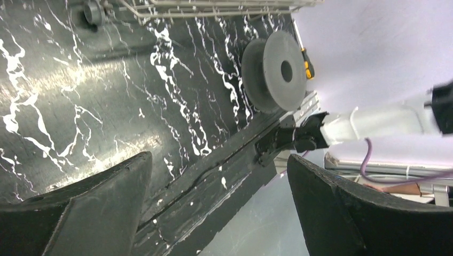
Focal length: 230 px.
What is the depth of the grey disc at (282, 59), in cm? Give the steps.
Physical size ≈ 19.1 cm
Edges: (278, 31), (290, 110)
Size in pixels = sqrt((290 - 278)^2 + (110 - 31)^2) = 80 px
Distance from the camera = focal length * physical size / size in pixels = 230 * 19.1 / 80 = 54.9 cm
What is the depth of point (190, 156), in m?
0.44
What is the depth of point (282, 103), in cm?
54.8
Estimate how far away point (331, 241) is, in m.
0.09
